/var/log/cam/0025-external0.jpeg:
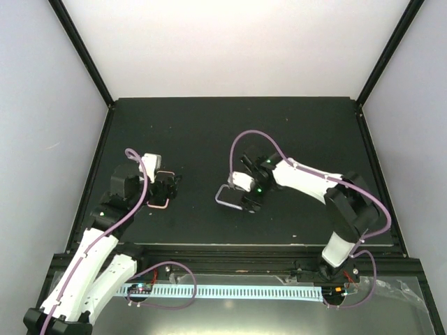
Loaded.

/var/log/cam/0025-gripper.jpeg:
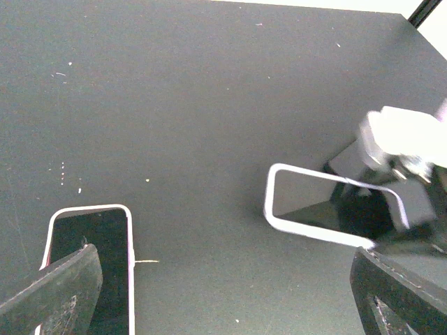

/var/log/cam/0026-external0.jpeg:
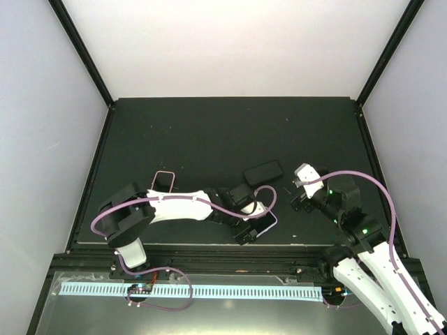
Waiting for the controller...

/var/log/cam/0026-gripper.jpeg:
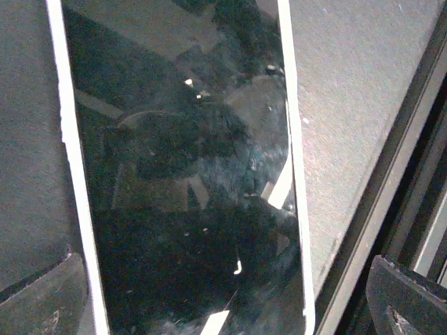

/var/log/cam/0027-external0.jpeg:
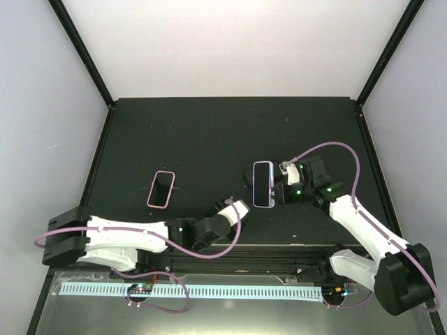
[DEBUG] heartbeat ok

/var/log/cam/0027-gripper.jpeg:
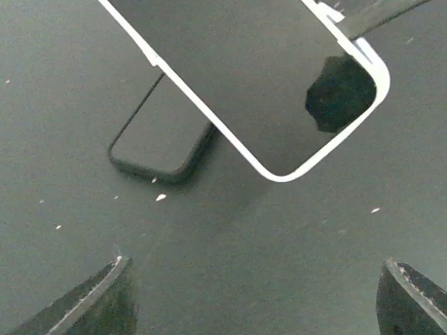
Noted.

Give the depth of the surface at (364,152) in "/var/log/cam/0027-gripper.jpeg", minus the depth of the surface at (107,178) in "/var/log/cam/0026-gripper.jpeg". 20.2 cm
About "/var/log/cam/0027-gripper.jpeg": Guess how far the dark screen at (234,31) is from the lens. 18.2 cm
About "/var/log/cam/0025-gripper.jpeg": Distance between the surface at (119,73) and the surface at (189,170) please 18.7 cm
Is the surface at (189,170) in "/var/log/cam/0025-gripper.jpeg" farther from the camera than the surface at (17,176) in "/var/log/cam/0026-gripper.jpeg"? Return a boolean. true
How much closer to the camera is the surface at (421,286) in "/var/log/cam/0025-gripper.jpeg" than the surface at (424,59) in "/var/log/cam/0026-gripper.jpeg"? 7.3 cm
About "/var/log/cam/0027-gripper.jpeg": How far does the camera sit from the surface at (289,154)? 19.5 cm
